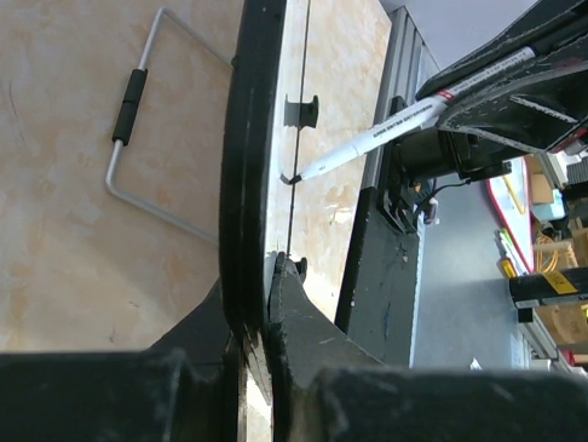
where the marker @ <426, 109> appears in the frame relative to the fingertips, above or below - above
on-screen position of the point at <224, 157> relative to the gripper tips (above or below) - above
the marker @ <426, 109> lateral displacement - 3.1 inches right
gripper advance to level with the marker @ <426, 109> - 3.9 inches
